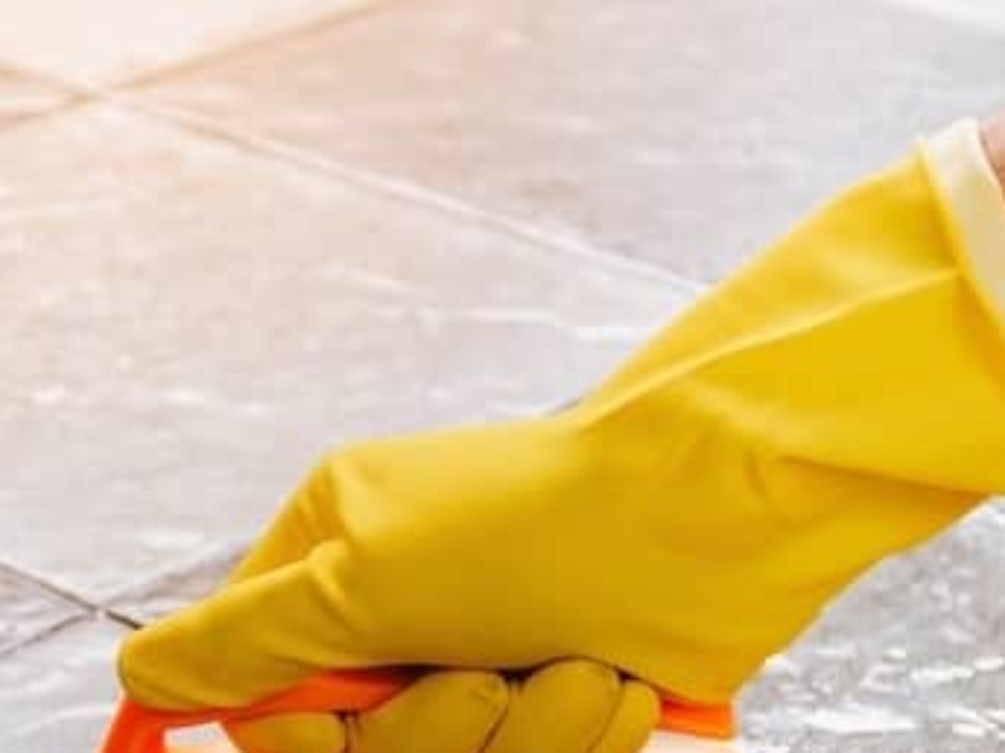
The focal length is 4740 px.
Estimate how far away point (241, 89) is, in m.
1.64
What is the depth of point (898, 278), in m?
1.08
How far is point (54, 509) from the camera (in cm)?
134.0
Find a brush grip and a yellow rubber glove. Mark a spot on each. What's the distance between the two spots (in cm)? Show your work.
Brush grip: pixel (395, 684), depth ≈ 110.3 cm
Yellow rubber glove: pixel (655, 500), depth ≈ 108.1 cm
Offset across the image ≈ 7.2 cm
Depth offset = 110.3 - 108.1 = 2.2 cm
Distance = √(offset across the image² + depth offset²) = √(7.2² + 2.2²) = 7.5 cm
